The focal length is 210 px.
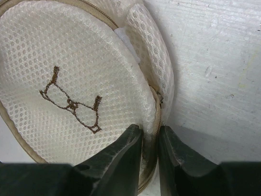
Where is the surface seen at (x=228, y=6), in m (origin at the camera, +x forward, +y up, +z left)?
(0.114, 0.053, -0.056)

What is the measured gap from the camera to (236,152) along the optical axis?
0.13m

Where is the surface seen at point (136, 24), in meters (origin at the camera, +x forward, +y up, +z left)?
(0.131, 0.046, -0.004)

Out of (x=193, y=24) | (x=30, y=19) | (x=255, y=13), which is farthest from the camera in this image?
(x=30, y=19)

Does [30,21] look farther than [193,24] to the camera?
Yes

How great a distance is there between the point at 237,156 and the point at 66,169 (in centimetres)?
12.1

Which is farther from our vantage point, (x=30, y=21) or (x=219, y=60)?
(x=30, y=21)

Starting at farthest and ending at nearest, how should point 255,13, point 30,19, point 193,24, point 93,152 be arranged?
point 93,152 → point 30,19 → point 193,24 → point 255,13

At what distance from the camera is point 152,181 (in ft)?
0.55

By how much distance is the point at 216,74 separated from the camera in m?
0.12

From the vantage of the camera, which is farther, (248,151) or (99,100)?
(99,100)

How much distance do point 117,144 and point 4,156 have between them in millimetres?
278

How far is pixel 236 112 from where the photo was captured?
0.12 metres

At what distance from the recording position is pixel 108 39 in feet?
0.41

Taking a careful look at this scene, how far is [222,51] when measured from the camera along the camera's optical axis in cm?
12.0

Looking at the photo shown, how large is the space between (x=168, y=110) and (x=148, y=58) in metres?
0.04

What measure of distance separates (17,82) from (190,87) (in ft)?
0.46

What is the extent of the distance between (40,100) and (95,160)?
4.67 inches

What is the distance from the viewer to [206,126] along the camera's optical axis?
13.5 centimetres

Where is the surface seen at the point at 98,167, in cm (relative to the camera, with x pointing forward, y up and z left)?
(7.3, -2.4, 1.1)

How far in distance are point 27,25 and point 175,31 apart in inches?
4.05

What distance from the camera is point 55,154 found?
19.7cm

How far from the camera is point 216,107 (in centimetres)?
12.9
